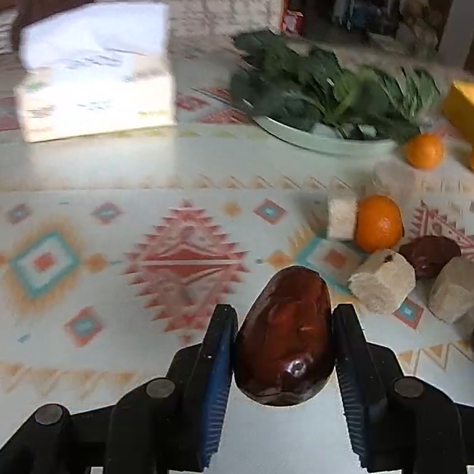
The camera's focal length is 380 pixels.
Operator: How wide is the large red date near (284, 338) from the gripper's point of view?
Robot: 2.6 cm
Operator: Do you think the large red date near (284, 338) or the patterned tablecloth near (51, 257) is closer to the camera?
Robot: the large red date
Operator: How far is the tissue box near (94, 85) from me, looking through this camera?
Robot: 26.7 cm
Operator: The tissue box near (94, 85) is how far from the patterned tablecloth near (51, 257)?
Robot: 14.8 cm
